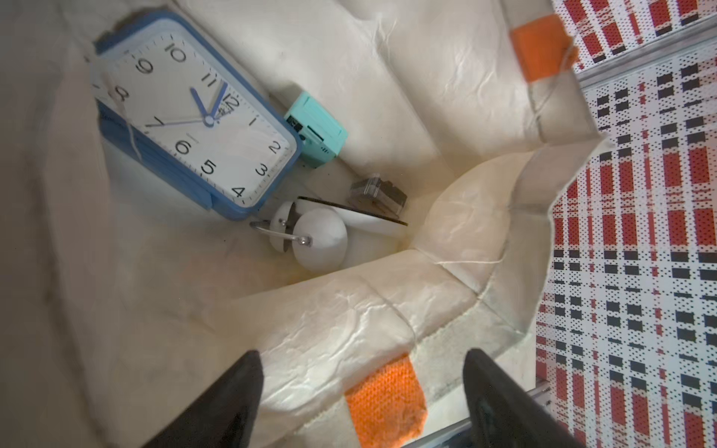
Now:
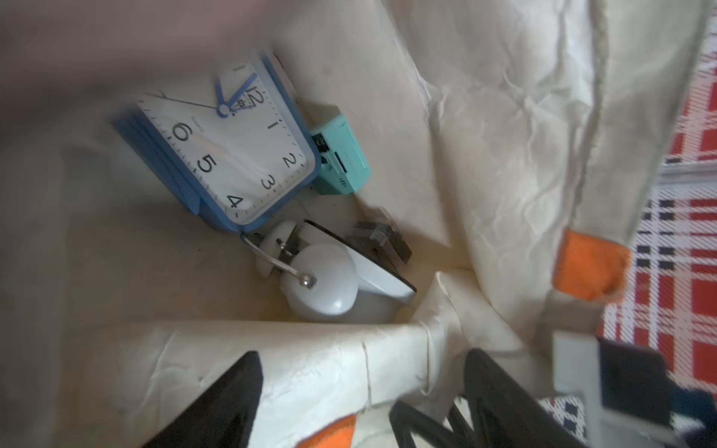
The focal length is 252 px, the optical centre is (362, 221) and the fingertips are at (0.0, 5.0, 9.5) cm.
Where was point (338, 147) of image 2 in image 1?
[309, 121]
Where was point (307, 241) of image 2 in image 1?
[301, 213]
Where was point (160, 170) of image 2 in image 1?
[175, 181]
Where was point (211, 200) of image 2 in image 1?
[220, 194]
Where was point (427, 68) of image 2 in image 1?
[358, 7]
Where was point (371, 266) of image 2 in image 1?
[358, 216]
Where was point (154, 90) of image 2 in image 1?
[152, 120]
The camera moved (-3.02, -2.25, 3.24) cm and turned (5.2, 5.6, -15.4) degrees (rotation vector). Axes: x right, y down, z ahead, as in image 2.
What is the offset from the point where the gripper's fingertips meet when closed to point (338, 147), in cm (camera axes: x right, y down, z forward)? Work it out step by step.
Same point in image 1: (309, 121)
Lens distortion: small
Without the rotation = (309, 121) rotated by (-5.2, -5.6, 15.4) degrees = (311, 131)
Parallax in x = 311 - 338 = -27 px
Pixels from centre = 311 - 362 = -51 px
Depth = (focal length * move right - pixels from centre * move ahead) / parallax = (252 * (-3.02) - (-51) * 3.24) / (-27) = (-761.04 - (-165.24)) / (-27) = -595.8 / (-27) = 22.1 cm
Right of the camera: about -2.1 cm
Down from the camera: about -6.1 cm
Offset = (right, down, depth) - fingertips = (-2.1, -6.1, 22.1) - (0.0, 5.0, 9.5) = (-2.1, -11.1, 12.6) cm
Between the fingers? no
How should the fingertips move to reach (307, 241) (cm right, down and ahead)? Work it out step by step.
Same point in image 1: (301, 213)
Lens distortion: small, but non-square pixels can throw off triangulation
Estimated depth: about 19.2 cm
Right of the camera: about -4.1 cm
Down from the camera: about 1.4 cm
Offset = (right, down, depth) - fingertips = (-4.1, 1.4, 19.2) - (0.0, 5.0, 9.5) = (-4.1, -3.6, 9.7) cm
Between the fingers? no
